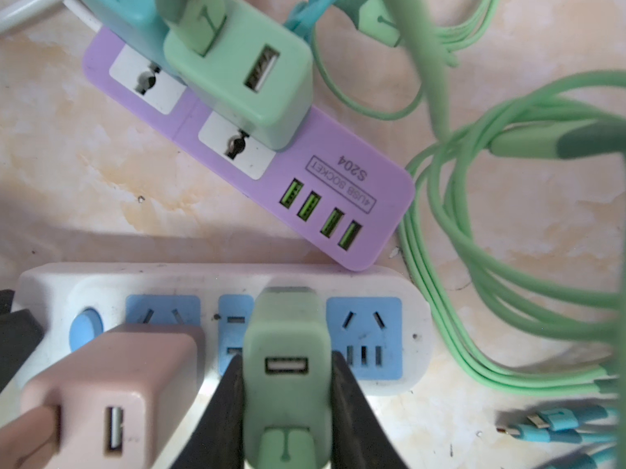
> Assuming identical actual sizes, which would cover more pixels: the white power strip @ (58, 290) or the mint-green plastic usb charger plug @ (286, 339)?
The mint-green plastic usb charger plug.
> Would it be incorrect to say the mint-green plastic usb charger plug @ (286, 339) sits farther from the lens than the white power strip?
Yes.
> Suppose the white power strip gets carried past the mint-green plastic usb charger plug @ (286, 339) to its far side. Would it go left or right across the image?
Right.
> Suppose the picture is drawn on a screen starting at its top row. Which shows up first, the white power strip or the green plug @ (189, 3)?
The green plug.
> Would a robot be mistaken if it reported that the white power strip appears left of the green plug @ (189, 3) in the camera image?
No.
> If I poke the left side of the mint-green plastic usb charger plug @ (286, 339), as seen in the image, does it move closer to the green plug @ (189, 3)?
No.
